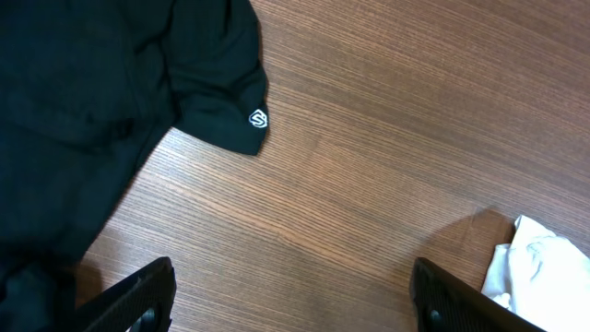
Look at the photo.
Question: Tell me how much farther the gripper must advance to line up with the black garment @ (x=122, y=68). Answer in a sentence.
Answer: The black garment @ (x=122, y=68) lies ahead of the gripper tips, along the gripper axis, by 16.7 cm.

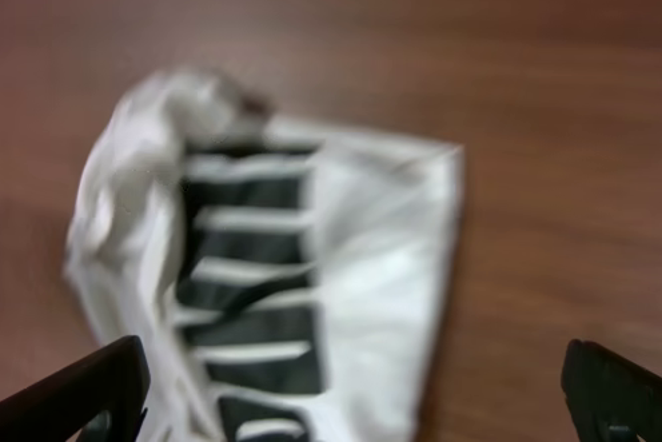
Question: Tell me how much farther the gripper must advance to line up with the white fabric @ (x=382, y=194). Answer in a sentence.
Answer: The white fabric @ (x=382, y=194) lies ahead of the gripper tips, along the gripper axis, by 16.7 cm.

